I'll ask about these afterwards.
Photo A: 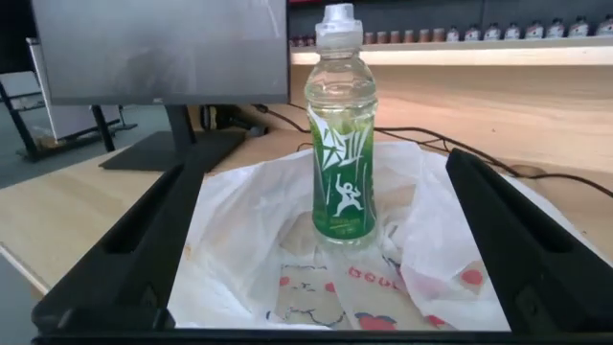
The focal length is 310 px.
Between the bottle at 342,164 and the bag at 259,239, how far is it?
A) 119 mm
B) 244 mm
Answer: A)
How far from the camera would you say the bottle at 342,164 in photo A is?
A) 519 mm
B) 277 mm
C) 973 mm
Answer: B)
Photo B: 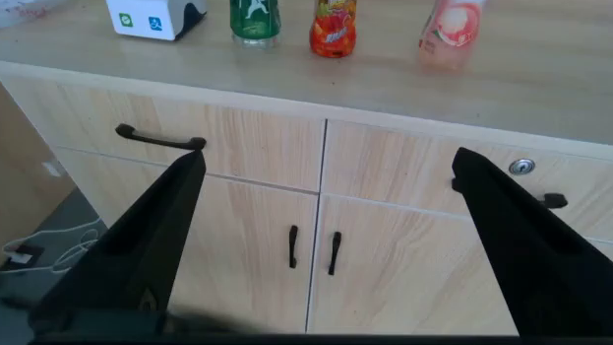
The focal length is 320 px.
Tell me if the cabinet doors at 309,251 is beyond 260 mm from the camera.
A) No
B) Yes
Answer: B)
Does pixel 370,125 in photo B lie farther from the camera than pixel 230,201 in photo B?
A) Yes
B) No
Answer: B)
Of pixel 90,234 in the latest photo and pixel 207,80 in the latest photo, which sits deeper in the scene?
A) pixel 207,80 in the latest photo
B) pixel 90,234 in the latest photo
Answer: B)
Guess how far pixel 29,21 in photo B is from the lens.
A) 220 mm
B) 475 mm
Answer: B)
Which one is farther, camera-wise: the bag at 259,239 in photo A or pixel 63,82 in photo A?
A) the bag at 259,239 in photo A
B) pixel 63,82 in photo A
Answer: B)
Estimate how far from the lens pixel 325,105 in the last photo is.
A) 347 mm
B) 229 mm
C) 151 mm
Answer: A)
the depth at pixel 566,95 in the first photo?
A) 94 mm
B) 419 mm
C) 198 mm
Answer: B)
